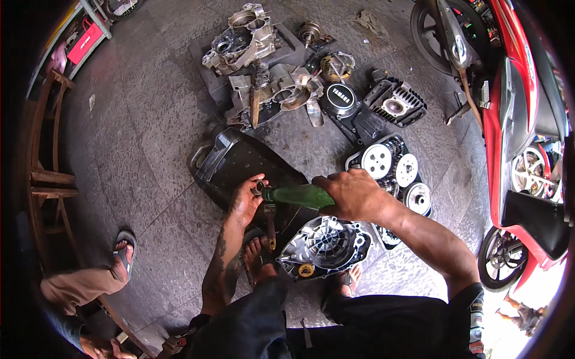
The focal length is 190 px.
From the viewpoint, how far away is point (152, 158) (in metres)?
0.50

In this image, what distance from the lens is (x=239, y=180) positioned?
0.52m

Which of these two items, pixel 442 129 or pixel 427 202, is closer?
pixel 427 202

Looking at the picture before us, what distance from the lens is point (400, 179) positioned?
1.739 ft

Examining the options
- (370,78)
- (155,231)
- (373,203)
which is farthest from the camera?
(370,78)

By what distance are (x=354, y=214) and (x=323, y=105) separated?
0.42 meters

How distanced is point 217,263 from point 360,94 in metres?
0.70

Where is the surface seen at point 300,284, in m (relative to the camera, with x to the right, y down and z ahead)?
(0.014, 0.347, 0.534)

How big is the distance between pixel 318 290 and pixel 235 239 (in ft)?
1.19

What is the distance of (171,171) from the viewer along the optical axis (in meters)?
0.51

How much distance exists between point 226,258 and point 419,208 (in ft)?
1.94

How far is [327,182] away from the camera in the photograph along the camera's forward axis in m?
0.31

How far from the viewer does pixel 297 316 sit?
0.52 m

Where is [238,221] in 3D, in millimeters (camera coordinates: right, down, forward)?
(-126, 94, 382)

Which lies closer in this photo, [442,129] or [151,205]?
[151,205]

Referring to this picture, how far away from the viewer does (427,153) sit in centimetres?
63.2

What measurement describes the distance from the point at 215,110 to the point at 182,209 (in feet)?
1.12

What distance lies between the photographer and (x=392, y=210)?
9.60 inches

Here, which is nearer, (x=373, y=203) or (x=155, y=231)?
(x=373, y=203)

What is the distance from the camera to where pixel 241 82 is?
0.40 metres

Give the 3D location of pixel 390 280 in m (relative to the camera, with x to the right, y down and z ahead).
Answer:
(0.365, 0.394, 0.567)

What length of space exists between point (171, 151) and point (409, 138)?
880mm

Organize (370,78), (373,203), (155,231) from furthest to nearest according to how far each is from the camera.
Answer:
(370,78)
(155,231)
(373,203)
